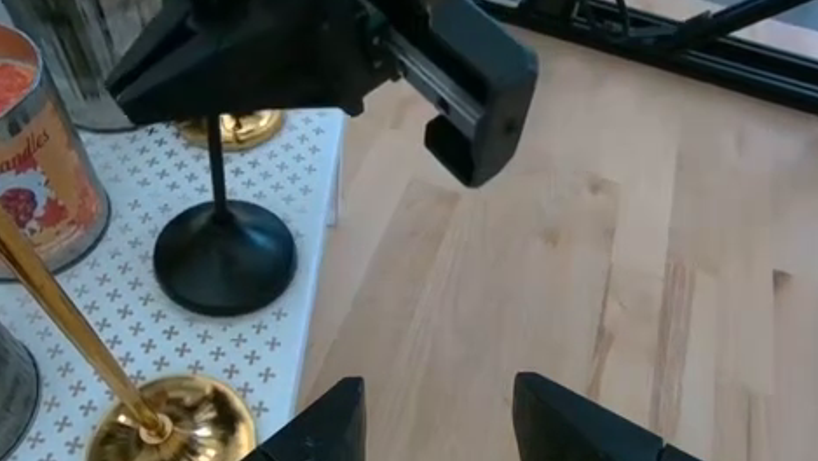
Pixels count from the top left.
<question>Find the offset of the white perforated rack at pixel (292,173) from the fingertip point, expressed in the gripper frame. Answer in a sentence.</question>
<answer>To bring the fingertips to the white perforated rack, the gripper must move 6.3 centimetres left, 1.0 centimetres up and 22.9 centimetres forward.</answer>
<question>Find the offset of the brass stemmed holder at pixel (170,439) from the fingertip point, expressed in the gripper frame. Answer in a sentence.</question>
<answer>To bring the fingertips to the brass stemmed holder at pixel (170,439), the gripper must move 9.2 centimetres left, 7.0 centimetres down and 8.7 centimetres forward.</answer>
<question>sideways offset the black stemmed holder at pixel (225,254) vs gripper
Answer in a sentence.</question>
<answer>The side-to-side move that centers the gripper on the black stemmed holder at pixel (225,254) is 8.3 centimetres left.</answer>
<question>The black stemmed holder at pixel (225,254) — how far ahead of the fingertips along the approach axis? Answer in a sentence.</question>
<answer>Along the gripper's pointing direction, the black stemmed holder at pixel (225,254) lies ahead of the fingertips by 15.4 centimetres.</answer>
